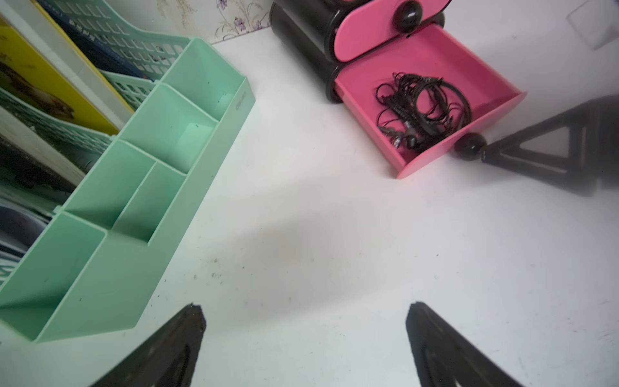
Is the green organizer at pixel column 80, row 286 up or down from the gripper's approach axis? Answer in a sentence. In the tool frame, pointing straight at the green organizer at pixel column 80, row 286 requires the gripper to move down.
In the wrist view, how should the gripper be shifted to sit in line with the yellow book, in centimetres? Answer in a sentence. The in-plane displacement between the gripper axis and the yellow book amounts to 30.4cm left and 6.8cm up.
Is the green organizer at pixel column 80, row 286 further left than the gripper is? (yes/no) Yes.
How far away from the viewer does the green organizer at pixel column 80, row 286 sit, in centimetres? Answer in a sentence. From the viewpoint of this photo, the green organizer at pixel column 80, row 286 is 17.5cm away.
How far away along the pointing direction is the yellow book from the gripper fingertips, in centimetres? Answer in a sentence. Moving straight along its axis, the tool tip reaches the level of the yellow book after 22.7cm.
